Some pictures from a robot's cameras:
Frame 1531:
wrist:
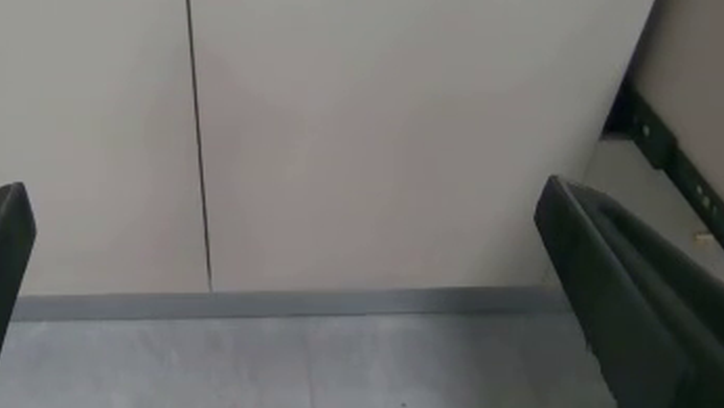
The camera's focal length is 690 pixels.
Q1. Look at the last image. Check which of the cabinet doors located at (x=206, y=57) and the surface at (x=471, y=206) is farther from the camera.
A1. the surface at (x=471, y=206)

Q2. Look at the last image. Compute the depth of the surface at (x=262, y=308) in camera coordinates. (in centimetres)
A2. 95.7 centimetres

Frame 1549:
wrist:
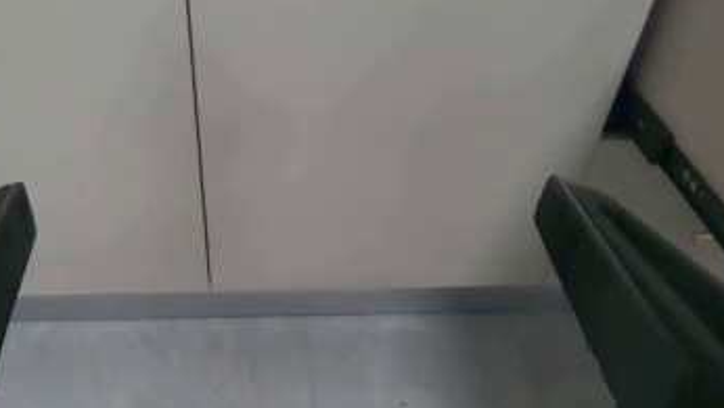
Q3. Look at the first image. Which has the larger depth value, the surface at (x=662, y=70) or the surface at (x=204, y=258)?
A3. the surface at (x=204, y=258)

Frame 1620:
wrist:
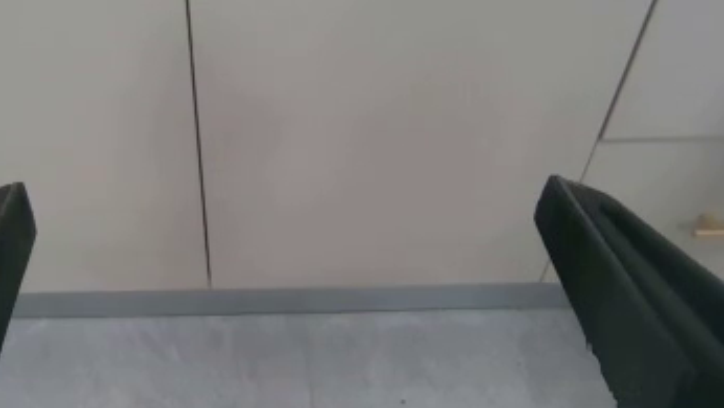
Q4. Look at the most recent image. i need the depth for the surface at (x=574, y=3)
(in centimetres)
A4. 65.5 centimetres

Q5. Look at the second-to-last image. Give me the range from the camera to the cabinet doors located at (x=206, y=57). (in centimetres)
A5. 62.4 centimetres

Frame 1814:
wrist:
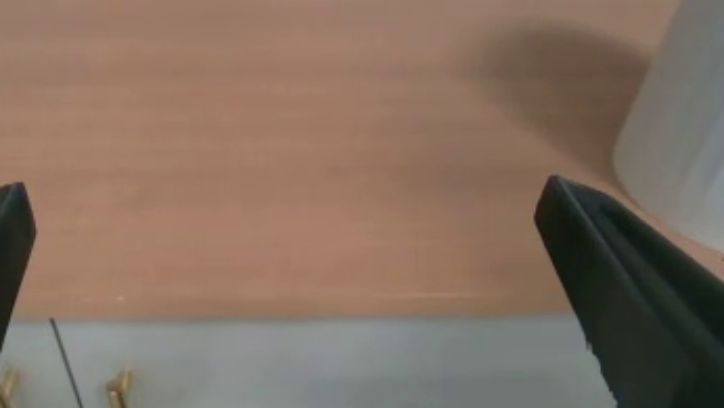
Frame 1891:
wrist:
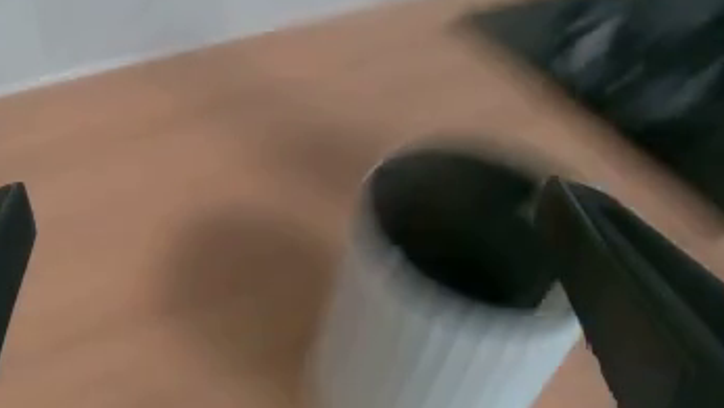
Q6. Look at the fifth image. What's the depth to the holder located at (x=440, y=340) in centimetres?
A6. 36.2 centimetres

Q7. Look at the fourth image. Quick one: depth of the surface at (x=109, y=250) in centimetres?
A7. 40.2 centimetres

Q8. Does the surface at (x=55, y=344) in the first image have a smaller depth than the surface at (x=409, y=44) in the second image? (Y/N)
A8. N

